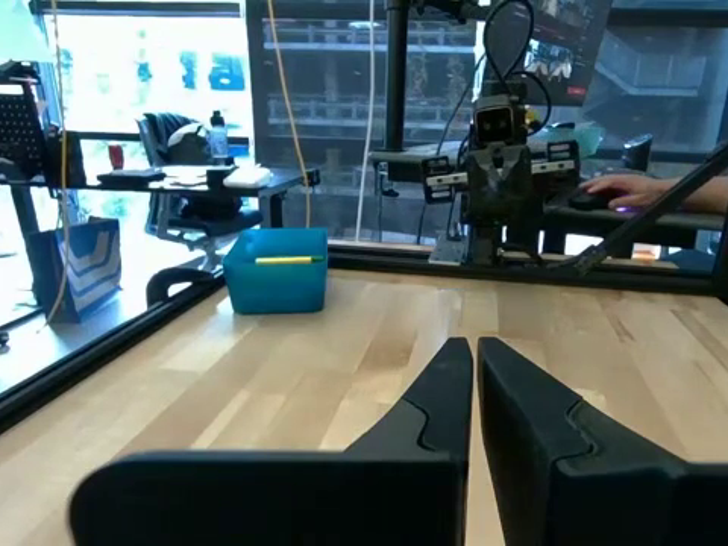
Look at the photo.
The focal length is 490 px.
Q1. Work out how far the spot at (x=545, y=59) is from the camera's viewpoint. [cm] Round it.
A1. The distance between the lens and the spot at (x=545, y=59) is 114 cm.

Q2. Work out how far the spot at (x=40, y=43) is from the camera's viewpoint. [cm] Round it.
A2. The distance between the lens and the spot at (x=40, y=43) is 344 cm.

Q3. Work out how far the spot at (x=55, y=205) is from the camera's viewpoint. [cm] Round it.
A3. The distance between the lens and the spot at (x=55, y=205) is 278 cm.

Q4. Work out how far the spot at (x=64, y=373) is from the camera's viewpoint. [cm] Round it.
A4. The distance between the lens and the spot at (x=64, y=373) is 46 cm.

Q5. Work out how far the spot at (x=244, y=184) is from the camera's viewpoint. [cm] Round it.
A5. The distance between the lens and the spot at (x=244, y=184) is 205 cm.

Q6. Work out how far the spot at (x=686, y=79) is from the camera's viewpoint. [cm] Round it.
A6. The distance between the lens and the spot at (x=686, y=79) is 305 cm.

